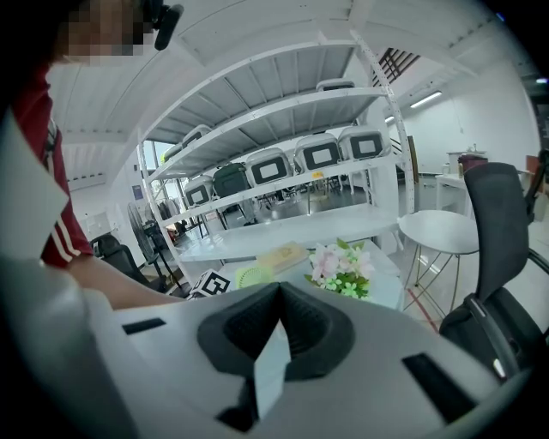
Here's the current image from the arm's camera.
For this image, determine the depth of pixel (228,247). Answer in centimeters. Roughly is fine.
Approximately 102 cm
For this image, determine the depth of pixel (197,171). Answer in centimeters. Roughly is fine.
Approximately 136 cm
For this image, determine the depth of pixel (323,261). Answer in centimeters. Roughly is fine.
Approximately 27 cm
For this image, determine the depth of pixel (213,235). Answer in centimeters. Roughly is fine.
Approximately 150 cm
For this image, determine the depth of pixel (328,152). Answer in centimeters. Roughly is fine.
Approximately 79 cm
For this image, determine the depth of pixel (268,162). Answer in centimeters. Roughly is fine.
Approximately 88 cm
